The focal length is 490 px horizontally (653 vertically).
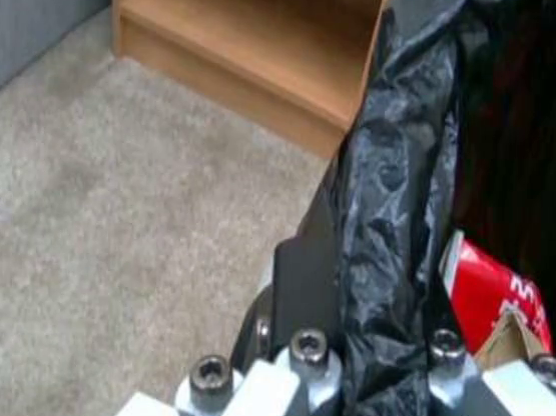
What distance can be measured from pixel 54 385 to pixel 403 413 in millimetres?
430

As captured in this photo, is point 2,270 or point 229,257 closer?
point 2,270

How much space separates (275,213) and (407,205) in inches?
21.00

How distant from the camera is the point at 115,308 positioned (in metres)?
0.505

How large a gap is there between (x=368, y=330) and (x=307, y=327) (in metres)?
0.013

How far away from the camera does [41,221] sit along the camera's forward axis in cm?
55.5

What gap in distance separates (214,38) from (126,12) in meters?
0.134

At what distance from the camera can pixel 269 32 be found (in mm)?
779

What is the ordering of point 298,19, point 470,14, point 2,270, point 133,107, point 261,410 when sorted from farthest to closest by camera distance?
point 298,19 > point 133,107 > point 2,270 > point 470,14 > point 261,410

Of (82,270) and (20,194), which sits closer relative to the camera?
(82,270)

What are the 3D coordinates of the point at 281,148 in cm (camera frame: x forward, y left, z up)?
(72.0, -0.6, 6.5)

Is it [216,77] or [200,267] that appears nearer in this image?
[200,267]

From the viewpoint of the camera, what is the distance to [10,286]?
498 millimetres

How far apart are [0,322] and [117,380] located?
0.398ft

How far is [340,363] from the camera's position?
0.320 feet

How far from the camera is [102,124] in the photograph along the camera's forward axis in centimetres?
67.3

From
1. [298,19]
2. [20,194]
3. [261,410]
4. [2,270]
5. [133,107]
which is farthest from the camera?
[298,19]

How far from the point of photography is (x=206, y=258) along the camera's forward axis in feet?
1.864

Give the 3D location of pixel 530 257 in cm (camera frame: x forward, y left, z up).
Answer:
(25.8, -13.7, -2.0)

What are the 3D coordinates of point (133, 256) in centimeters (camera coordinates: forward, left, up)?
(55.0, 15.9, -4.1)

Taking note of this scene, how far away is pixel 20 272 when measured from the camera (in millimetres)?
510

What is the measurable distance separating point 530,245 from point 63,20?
0.713 m

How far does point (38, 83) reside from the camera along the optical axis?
697 millimetres
